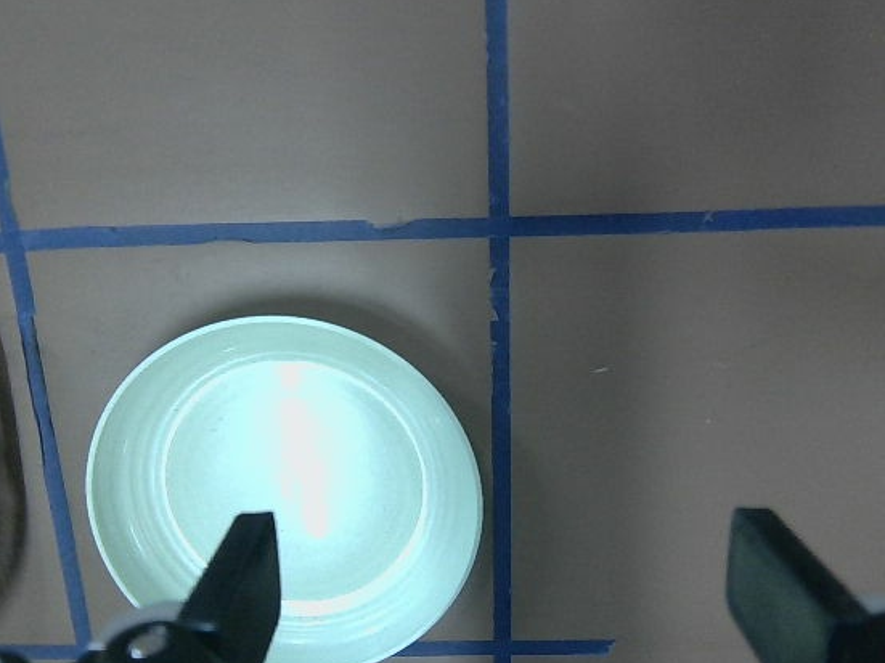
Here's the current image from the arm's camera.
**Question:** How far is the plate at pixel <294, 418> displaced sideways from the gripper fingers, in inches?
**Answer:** Approximately 3.7 inches left.

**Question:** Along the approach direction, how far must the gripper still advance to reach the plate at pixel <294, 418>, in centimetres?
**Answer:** I'd say 21.7 centimetres.

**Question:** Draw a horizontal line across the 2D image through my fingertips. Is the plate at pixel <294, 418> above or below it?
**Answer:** The plate at pixel <294, 418> appears above the fingertips in the 2D image.

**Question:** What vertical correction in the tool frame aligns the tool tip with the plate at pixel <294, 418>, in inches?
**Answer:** You'd move 1.7 inches down.

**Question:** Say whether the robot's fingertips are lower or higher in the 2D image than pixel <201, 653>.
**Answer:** The robot's fingertips are higher in the 2D image.

